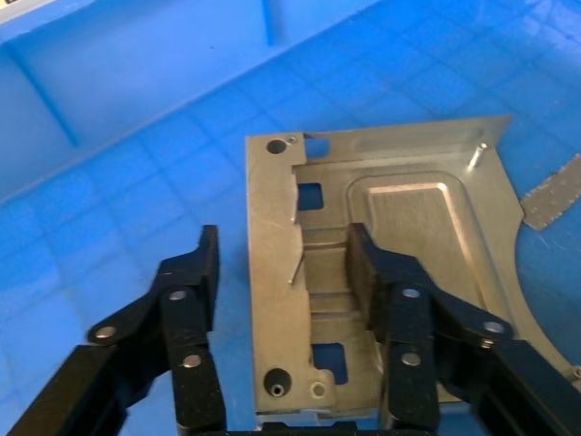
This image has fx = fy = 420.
Input: Report the depth value at the stamped metal plate at column 396, row 212. Give it in centimetres. Answer in a sentence.
Output: I'd estimate 20.2 cm.
Input: In terms of depth, which comes first from the camera: the point at column 388, row 74 or the blue bin at column 37, row 135? Answer in a sentence.
Output: The blue bin at column 37, row 135 sits closer.
Input: How far off is the point at column 22, row 295 from whoever took this picture, in centimetres? Tell me briefly.
Output: 20.4 cm from the camera.
